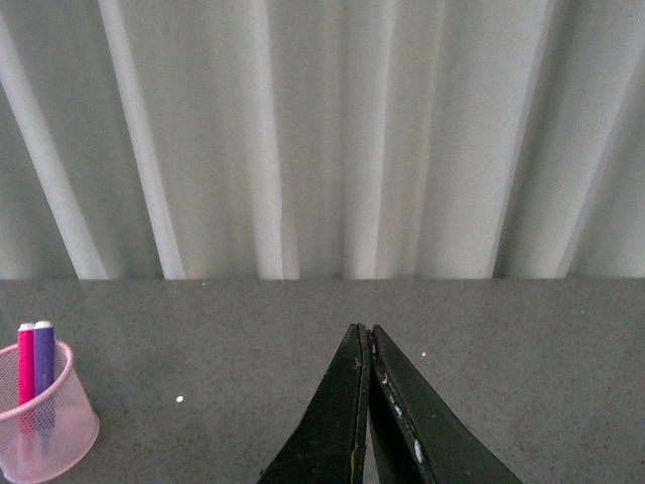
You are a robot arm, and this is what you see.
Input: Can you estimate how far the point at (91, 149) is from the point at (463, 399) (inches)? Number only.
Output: 22.6
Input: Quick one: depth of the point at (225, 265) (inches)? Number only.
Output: 26.5
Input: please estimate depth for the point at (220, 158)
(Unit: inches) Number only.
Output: 22.7
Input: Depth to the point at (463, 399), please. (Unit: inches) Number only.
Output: 16.9
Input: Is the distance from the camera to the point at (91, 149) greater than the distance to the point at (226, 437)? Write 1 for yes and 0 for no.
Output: 1
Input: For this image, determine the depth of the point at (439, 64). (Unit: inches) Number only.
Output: 19.5
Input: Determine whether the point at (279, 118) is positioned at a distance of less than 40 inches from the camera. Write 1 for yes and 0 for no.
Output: 1
